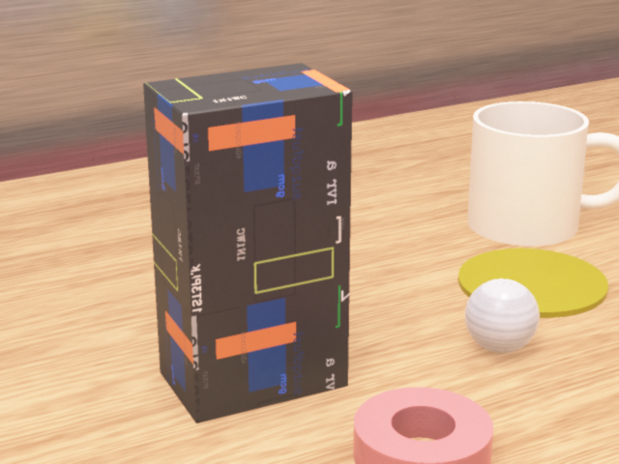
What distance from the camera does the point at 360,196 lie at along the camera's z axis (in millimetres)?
914

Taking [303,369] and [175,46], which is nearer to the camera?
[303,369]

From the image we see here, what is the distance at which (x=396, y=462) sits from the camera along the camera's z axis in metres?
0.56

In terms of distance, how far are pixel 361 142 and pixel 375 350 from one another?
1.220 ft

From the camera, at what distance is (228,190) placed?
1.887ft

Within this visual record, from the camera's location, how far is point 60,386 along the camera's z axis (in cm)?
65.3

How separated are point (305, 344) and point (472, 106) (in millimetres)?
553

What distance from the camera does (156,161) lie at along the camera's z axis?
60.1cm

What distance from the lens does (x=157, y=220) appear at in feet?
2.03

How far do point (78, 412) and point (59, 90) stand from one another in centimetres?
45.3

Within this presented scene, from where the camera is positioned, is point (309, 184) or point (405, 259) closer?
point (309, 184)

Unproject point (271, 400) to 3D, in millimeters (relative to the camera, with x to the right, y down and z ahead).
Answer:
(-21, 91, 633)

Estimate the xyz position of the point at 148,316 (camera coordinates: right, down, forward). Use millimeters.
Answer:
(-100, 52, 730)

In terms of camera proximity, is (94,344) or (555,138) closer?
(94,344)

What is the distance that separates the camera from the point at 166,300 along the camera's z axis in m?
0.63

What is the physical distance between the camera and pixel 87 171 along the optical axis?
38.00 inches

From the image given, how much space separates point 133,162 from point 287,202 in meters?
0.42
